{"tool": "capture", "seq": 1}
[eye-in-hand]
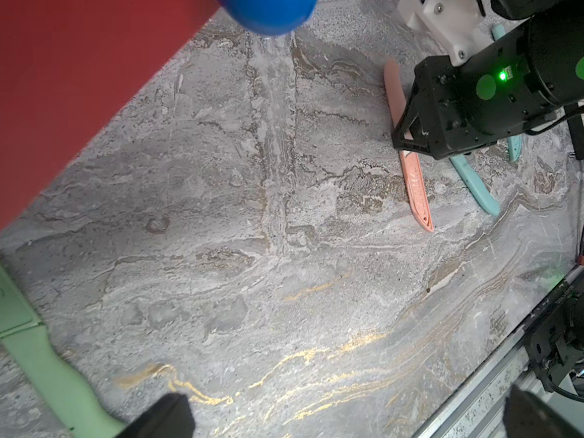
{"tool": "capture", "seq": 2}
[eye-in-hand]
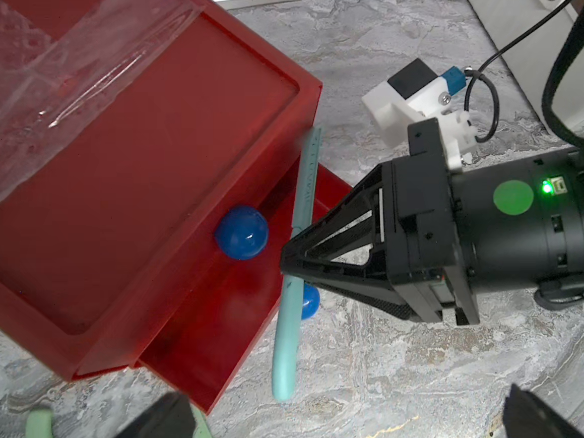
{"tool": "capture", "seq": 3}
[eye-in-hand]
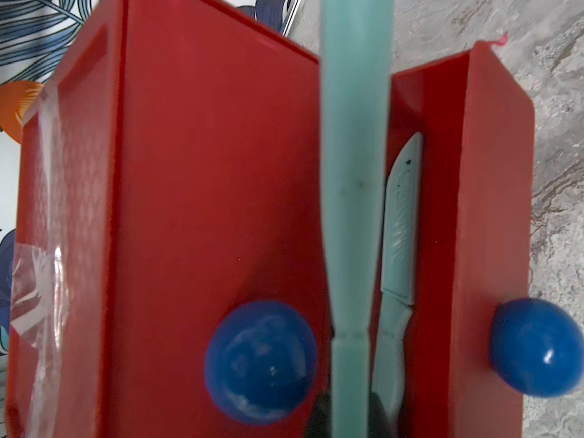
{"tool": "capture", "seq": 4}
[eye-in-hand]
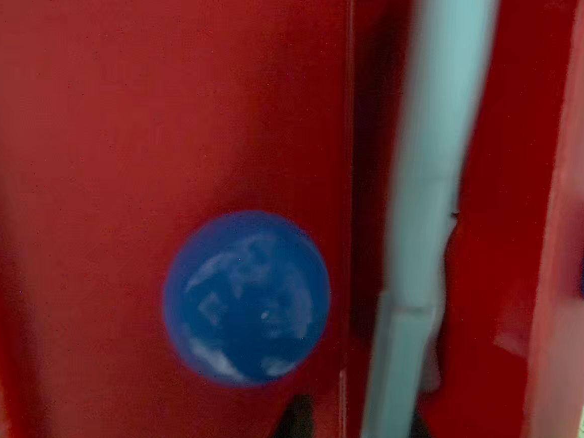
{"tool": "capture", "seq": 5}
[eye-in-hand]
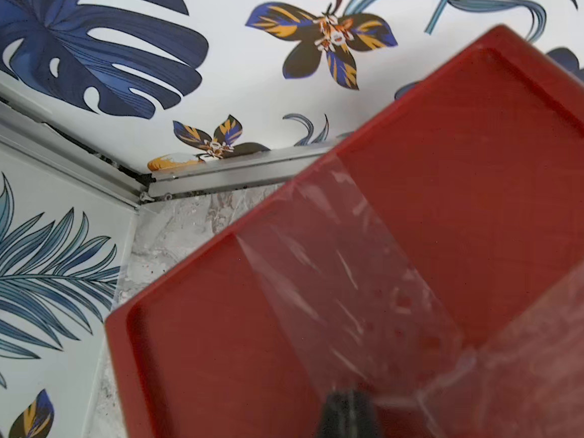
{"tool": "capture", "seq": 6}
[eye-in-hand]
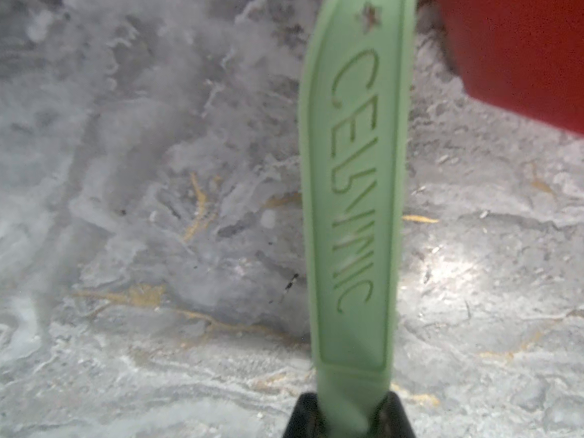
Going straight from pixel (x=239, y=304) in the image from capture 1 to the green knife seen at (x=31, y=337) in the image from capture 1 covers 11.5cm.
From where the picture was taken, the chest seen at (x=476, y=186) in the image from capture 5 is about 10.1cm away.
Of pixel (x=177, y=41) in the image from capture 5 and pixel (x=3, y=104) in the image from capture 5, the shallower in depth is pixel (x=177, y=41) in the image from capture 5.
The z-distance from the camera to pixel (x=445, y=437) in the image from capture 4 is 9.5cm.
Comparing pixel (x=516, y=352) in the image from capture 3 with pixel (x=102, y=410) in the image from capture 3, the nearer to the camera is pixel (x=102, y=410) in the image from capture 3.
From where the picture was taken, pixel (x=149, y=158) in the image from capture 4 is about 6.6cm away.
